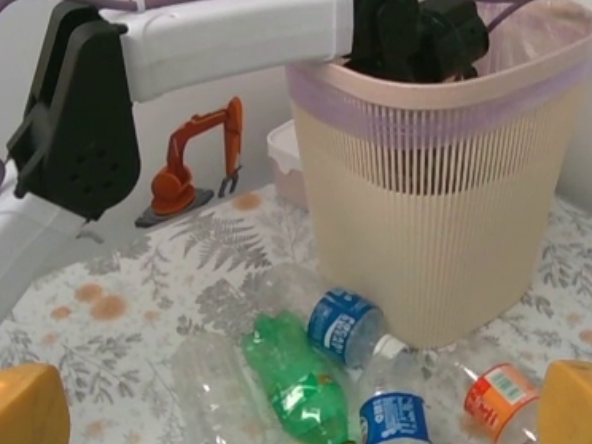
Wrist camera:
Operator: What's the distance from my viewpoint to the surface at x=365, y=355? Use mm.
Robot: roughly 608 mm
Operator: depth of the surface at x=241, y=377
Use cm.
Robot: roughly 57.0 cm
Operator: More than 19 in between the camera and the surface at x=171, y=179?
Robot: yes
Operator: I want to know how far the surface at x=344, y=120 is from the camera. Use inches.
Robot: roughly 20.2 in
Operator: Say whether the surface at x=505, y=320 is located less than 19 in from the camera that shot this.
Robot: no
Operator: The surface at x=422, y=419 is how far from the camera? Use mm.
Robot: roughly 520 mm
